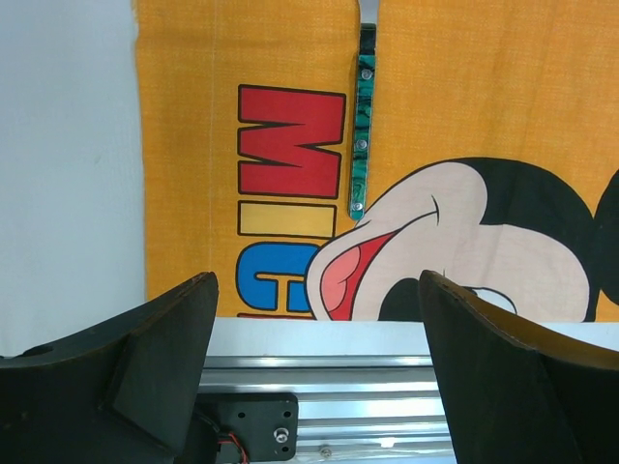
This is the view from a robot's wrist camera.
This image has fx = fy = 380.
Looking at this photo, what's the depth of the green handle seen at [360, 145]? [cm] 26.8
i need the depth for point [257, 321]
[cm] 31.3
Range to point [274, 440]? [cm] 34.5
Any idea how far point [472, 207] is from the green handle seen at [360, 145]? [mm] 107
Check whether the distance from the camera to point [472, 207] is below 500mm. Yes.
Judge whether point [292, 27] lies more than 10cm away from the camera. Yes.
